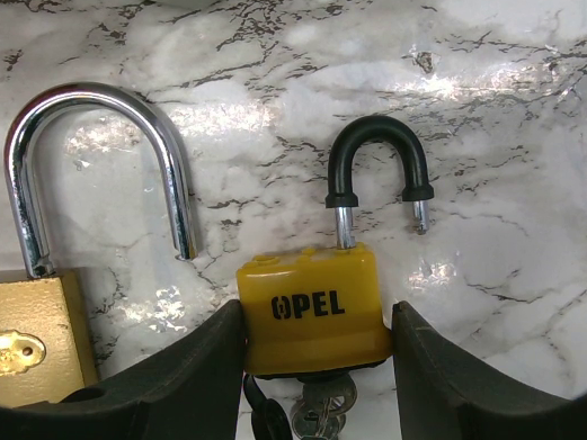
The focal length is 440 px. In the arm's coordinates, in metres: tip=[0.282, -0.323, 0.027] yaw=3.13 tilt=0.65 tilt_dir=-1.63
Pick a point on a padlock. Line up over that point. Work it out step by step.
Padlock: pixel (35, 358)
Where the gripper would land: (321, 311)
Error right in the picture ≈ -0.098 m
Error up in the picture ≈ -0.015 m
Picture right, in the arm's axes = (cos(yaw), sin(yaw)) = (cos(3.13), sin(3.13)) = (-1.000, 0.012)
Picture up, in the arm's axes = (-sin(yaw), cos(yaw)) = (-0.012, -1.000)
Move = error right × picture right + error up × picture up = -0.098 × (-1.000, 0.012) + (-0.015) × (-0.012, -1.000) = (0.098, 0.014) m
Target = tip + move = (0.282, -0.323) + (0.098, 0.014) = (0.380, -0.309) m
Length of the move = √(0.098² + 0.014²) = 0.099 m
Lined up before moving (within 0.02 m)? 0.099 ≥ 0.02, so no
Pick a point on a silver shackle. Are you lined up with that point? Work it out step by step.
Silver shackle: pixel (64, 98)
Where the gripper would land: (321, 311)
Error right in the picture ≈ -0.080 m
Error up in the picture ≈ 0.070 m
Picture right, in the arm's axes = (cos(yaw), sin(yaw)) = (cos(3.13), sin(3.13)) = (-1.000, 0.012)
Picture up, in the arm's axes = (-sin(yaw), cos(yaw)) = (-0.012, -1.000)
Move = error right × picture right + error up × picture up = -0.080 × (-1.000, 0.012) + 0.070 × (-0.012, -1.000) = (0.079, -0.071) m
Target = tip + move = (0.282, -0.323) + (0.079, -0.071) = (0.361, -0.394) m
Length of the move = √(0.079² + (-0.071)²) = 0.106 m
Lined up (within 0.02 m)? 0.106 ≥ 0.02, so no
